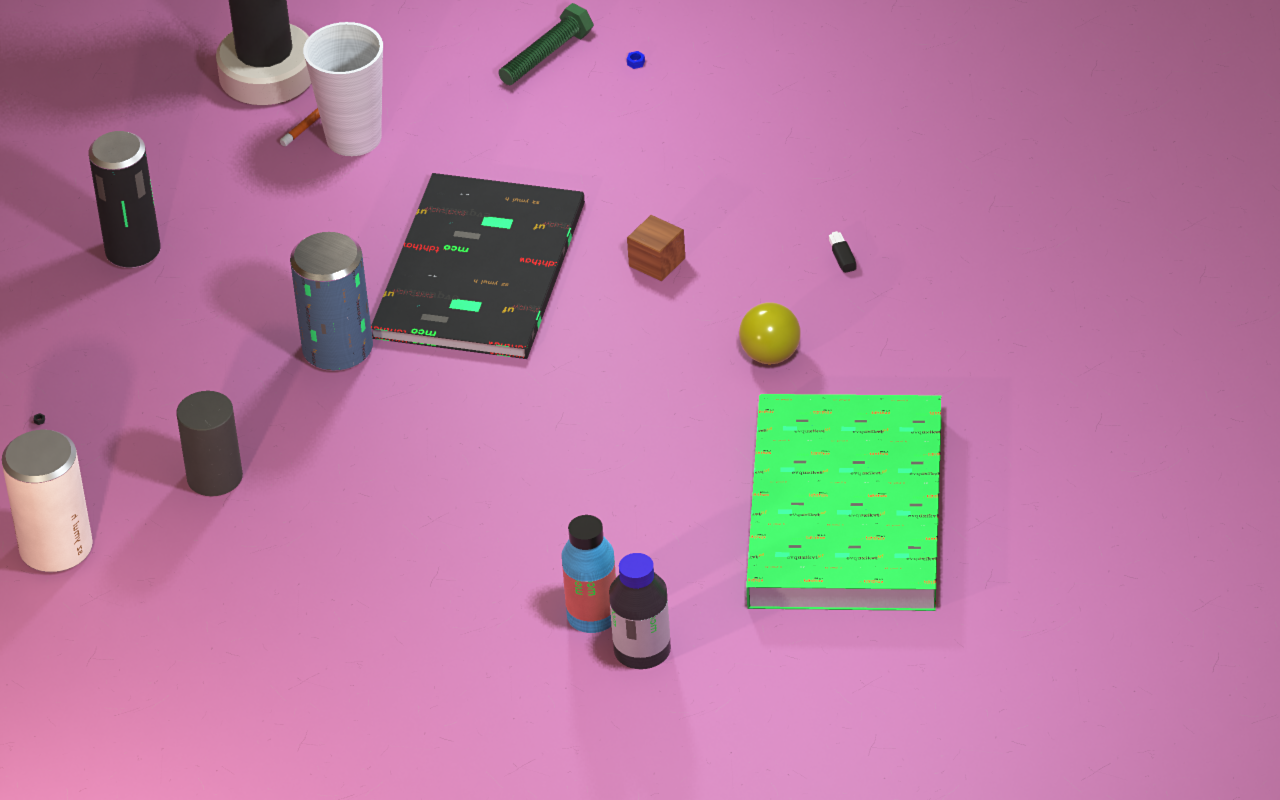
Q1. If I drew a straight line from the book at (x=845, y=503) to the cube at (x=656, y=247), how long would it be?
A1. The 3D distance between the book at (x=845, y=503) and the cube at (x=656, y=247) comes to 37 cm.

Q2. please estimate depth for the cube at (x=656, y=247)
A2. Relative to the camera, the cube at (x=656, y=247) sits at a depth of 480 cm.

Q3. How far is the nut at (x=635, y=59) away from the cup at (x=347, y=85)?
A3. The real-world distance between the nut at (x=635, y=59) and the cup at (x=347, y=85) is approximately 32 cm.

